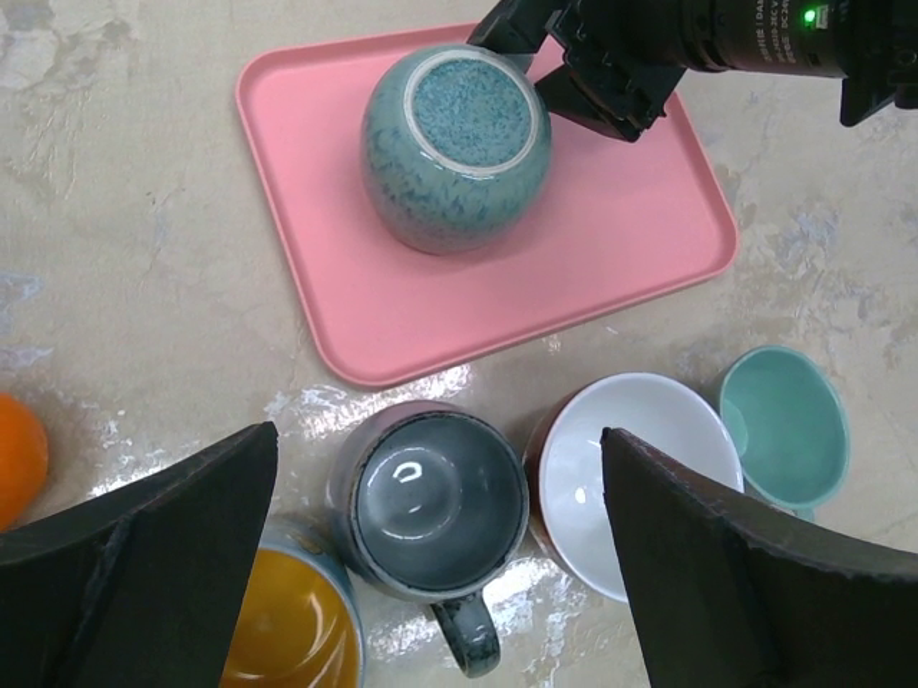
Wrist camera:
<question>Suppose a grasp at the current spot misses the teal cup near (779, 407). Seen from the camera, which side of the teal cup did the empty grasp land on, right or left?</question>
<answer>Left.</answer>
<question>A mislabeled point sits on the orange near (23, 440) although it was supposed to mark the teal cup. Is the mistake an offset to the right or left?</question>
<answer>Left.</answer>
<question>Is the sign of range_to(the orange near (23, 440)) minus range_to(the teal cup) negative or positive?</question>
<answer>Negative.</answer>
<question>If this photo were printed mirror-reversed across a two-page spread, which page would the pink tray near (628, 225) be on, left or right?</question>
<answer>Left.</answer>
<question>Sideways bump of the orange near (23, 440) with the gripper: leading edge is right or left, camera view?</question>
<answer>Left.</answer>
